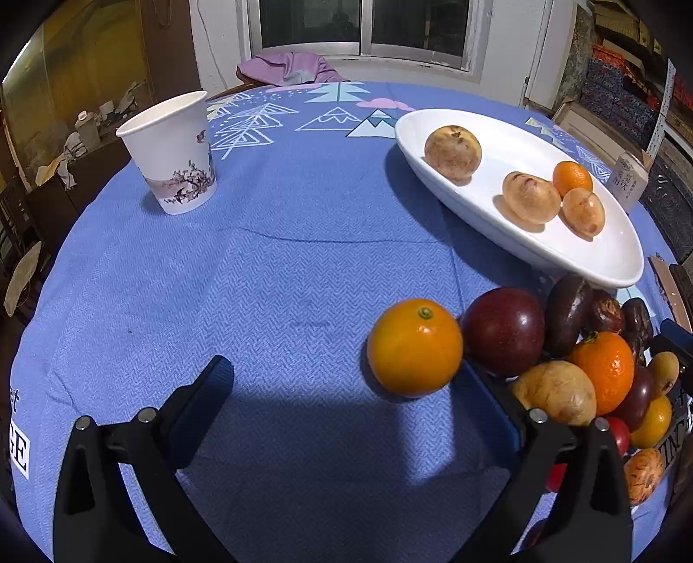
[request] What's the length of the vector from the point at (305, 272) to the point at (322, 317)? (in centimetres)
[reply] 2.9 centimetres
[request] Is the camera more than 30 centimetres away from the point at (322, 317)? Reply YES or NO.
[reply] NO
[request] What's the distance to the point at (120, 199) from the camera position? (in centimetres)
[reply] 19.0 centimetres
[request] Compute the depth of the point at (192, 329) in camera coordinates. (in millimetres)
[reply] 119 millimetres
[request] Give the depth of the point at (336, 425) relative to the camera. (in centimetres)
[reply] 9.7 centimetres
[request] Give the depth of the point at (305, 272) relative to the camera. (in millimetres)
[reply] 142 millimetres
